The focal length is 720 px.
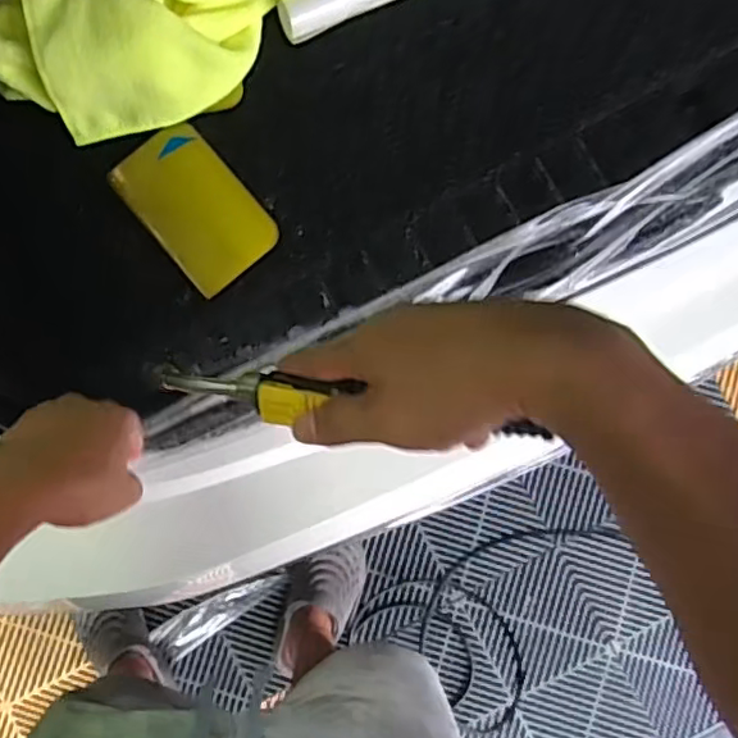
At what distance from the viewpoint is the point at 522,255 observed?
53.4 cm

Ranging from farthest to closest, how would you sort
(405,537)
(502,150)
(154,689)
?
(405,537) → (154,689) → (502,150)

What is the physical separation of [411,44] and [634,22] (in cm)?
17.0

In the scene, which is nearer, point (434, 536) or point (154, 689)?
point (154, 689)

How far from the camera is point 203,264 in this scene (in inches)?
20.43

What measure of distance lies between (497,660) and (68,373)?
99.3 centimetres

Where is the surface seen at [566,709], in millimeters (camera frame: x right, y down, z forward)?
(320, 572, 1234)

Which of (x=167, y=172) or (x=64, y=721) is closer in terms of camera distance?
(x=167, y=172)

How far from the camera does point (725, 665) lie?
0.958 ft

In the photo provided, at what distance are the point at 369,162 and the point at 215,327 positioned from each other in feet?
0.548

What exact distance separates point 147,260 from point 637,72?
39.2cm

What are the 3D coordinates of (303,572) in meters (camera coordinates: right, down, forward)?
(-0.119, 0.349, 1.206)

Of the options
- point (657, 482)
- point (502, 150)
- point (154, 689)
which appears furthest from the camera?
point (154, 689)

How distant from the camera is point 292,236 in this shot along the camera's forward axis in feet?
1.741

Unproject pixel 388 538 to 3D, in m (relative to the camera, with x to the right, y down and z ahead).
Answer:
(0.026, 0.293, 1.231)

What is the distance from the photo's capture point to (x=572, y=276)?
0.544 m

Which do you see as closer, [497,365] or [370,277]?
[497,365]

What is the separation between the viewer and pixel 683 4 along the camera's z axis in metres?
0.612

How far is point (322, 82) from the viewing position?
547 mm

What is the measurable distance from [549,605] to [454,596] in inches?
6.03

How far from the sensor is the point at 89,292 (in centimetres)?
50.2

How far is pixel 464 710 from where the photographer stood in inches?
48.14

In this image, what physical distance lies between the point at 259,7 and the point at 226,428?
30.7 cm
